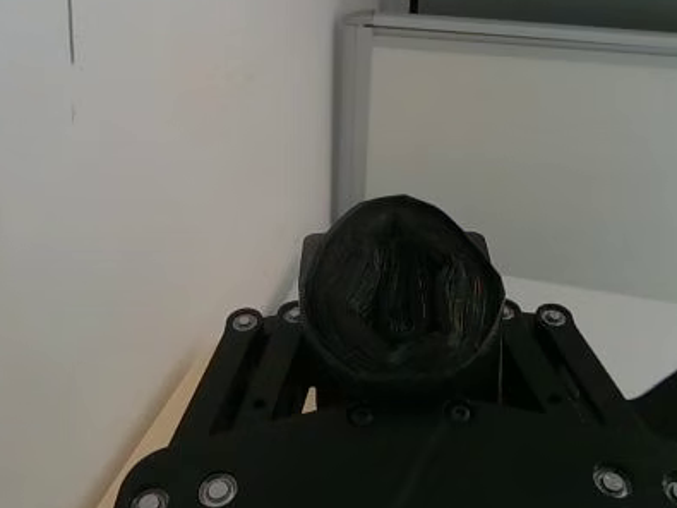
| the spot at (554, 96) z-depth | 71.6 cm |
| the spot at (187, 359) observed depth | 49.8 cm |
| camera-nearest of the spot at (264, 110) and the spot at (653, 6) | the spot at (264, 110) |
| the spot at (268, 165) distance to camera | 59.6 cm |
